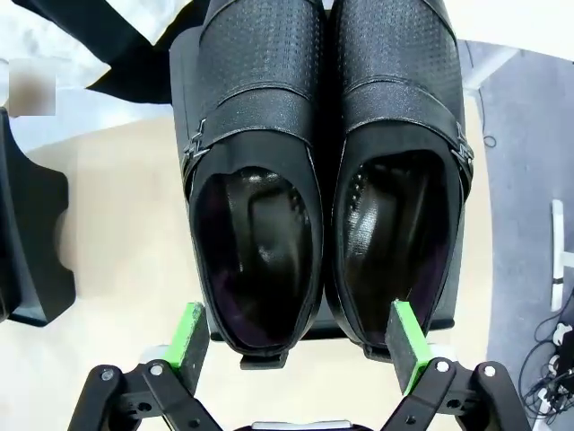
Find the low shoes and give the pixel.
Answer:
(327,171)

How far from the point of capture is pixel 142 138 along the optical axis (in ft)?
1.101

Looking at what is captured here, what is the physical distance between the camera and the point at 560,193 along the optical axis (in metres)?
0.979

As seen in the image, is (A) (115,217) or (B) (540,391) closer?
(A) (115,217)

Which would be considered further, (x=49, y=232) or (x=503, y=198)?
(x=503, y=198)

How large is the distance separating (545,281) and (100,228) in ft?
4.727

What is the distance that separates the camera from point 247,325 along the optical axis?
151 mm

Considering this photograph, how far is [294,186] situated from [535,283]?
1331mm

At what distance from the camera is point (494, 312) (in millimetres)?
1020

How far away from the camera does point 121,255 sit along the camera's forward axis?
1.113 ft

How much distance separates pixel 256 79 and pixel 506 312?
1.290 metres

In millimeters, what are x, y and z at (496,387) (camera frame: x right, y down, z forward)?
(66, 52, 78)

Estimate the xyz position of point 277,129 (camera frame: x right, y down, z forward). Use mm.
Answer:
(-5, -41, 142)

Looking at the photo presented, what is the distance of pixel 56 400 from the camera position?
36.3 centimetres

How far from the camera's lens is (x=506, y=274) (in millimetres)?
1013

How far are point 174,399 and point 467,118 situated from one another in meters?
0.350

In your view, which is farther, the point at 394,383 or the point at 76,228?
the point at 76,228

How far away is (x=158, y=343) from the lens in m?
0.339
